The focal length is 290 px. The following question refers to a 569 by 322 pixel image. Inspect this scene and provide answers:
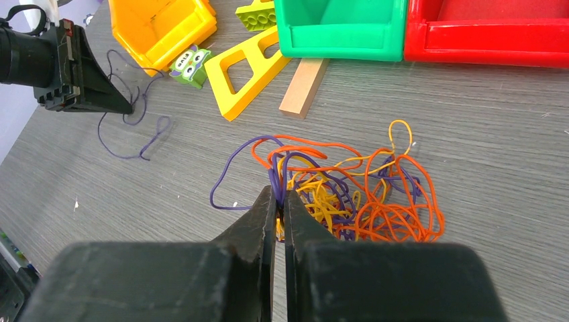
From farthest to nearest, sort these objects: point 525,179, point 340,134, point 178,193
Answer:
1. point 178,193
2. point 340,134
3. point 525,179

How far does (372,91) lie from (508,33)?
105mm

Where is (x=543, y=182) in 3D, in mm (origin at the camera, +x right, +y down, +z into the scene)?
(168, 14, 188)

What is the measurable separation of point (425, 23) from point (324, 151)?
128mm

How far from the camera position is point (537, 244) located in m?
0.179

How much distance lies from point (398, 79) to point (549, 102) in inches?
4.23

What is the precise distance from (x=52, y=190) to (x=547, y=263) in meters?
0.597

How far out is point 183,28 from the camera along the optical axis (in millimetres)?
376

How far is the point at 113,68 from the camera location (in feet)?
1.664

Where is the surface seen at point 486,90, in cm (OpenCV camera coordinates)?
(15.6, -5.6, 22.4)

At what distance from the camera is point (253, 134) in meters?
0.312

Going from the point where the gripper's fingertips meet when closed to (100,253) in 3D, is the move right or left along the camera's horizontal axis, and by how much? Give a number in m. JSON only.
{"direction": "left", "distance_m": 0.019}

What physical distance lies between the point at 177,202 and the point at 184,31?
0.221 m

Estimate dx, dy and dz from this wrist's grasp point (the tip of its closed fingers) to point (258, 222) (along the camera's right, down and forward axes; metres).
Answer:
(-0.006, 0.003, -0.053)

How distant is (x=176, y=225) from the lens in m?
0.314

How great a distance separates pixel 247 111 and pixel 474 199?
0.232 meters

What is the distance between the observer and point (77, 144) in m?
0.471

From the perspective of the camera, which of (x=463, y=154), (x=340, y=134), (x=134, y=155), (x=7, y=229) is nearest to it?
(x=463, y=154)

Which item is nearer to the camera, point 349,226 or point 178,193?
point 349,226

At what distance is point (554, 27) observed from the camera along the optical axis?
17.7 cm

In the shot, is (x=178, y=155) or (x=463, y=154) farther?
(x=178, y=155)

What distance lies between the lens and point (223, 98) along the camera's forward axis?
32.9cm

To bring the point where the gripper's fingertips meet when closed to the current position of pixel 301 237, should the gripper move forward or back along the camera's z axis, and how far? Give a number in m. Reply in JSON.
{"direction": "back", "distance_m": 0.065}

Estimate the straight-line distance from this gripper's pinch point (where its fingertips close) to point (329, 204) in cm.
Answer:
5.8

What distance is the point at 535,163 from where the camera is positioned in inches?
7.62

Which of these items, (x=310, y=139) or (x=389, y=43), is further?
(x=310, y=139)

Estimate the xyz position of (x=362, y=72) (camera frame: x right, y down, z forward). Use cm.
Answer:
(7.4, -8.6, 27.9)
